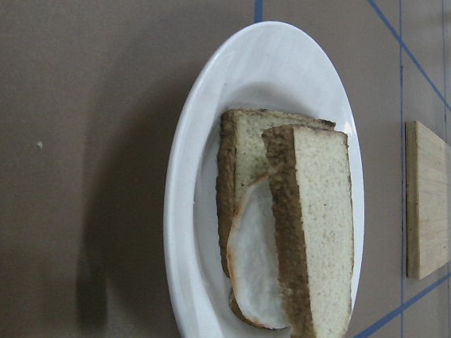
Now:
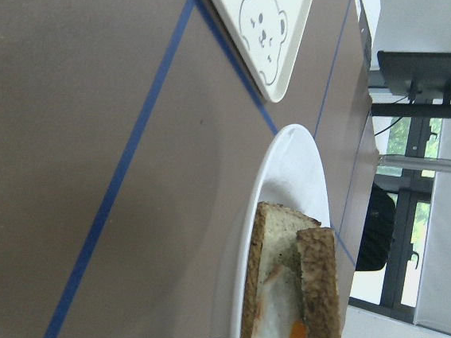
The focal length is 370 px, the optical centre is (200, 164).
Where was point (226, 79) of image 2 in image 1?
out of view
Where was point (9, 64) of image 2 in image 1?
out of view
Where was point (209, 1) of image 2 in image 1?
out of view
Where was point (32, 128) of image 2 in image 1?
[188, 10]
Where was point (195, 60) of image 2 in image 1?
out of view
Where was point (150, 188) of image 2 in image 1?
hidden
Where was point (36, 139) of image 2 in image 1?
[193, 20]
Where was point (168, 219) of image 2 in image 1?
hidden
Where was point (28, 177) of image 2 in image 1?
[197, 55]
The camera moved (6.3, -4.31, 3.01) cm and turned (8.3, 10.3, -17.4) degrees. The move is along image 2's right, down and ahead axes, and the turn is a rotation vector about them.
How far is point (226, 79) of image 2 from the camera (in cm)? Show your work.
Same point in image 1: out of view, so can't triangulate
Depth by eye ~ 35.0 cm
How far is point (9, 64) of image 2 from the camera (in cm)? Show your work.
Same point in image 1: out of view, so can't triangulate
Depth by eye ~ 17.6 cm
